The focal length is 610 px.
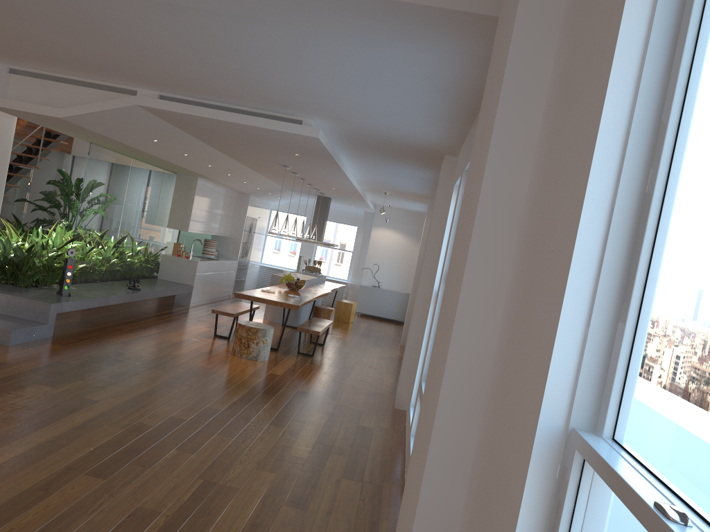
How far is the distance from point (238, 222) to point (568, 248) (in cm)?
1256

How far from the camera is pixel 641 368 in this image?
0.99 meters

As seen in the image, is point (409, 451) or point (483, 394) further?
point (409, 451)

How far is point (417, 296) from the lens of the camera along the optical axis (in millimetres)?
6444

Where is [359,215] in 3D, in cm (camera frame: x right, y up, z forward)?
(11, 128, 1569)

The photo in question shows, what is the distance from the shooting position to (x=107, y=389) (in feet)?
17.0

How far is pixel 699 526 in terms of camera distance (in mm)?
708

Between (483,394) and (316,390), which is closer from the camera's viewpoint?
(483,394)

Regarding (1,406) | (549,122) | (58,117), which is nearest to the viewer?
(549,122)

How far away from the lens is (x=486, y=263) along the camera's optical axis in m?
1.72

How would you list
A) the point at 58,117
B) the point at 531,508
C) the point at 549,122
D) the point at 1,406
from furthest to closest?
the point at 58,117
the point at 1,406
the point at 549,122
the point at 531,508

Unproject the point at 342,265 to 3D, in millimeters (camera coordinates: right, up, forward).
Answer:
(-330, 9, 15841)

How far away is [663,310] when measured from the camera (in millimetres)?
956

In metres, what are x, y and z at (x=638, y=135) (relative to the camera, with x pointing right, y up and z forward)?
(0.50, 0.23, 1.08)

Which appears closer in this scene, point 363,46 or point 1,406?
point 363,46

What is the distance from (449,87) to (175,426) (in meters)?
3.14

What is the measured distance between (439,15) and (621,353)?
78.6 inches

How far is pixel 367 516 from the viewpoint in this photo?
372 cm

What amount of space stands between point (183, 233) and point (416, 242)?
5802mm

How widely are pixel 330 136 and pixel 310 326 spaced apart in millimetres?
2973

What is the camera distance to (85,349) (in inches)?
252

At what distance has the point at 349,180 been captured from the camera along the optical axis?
29.3ft

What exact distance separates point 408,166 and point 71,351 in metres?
4.37
